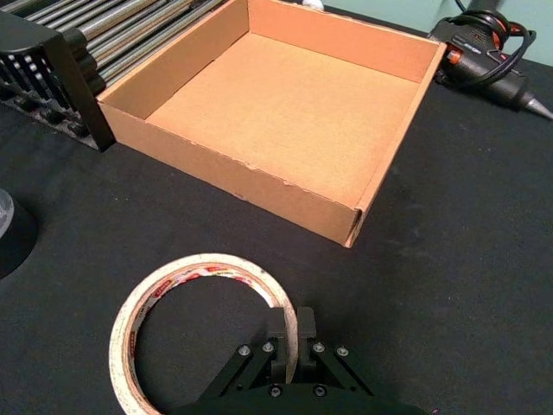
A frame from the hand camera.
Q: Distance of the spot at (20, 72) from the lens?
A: approx. 25.0 cm
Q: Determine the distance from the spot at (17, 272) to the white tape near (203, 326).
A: approx. 11.9 cm
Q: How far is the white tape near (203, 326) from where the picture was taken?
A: approx. 18.4 cm
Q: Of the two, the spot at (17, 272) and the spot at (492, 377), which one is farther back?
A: the spot at (17, 272)
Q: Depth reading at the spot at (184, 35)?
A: approx. 28.1 cm
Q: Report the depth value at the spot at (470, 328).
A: approx. 18.3 cm
